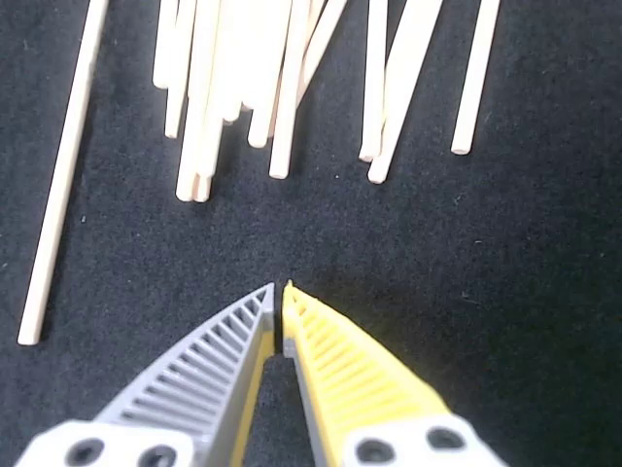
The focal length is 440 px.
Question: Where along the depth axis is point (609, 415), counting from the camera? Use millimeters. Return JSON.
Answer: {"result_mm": 133}

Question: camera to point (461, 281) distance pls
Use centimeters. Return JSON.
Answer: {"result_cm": 14.1}

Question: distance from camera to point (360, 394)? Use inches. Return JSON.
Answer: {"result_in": 3.5}

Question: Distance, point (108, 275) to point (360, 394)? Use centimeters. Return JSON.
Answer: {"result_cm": 10.0}

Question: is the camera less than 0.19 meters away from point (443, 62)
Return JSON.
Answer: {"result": true}

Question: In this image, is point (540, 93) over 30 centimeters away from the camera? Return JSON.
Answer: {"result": false}

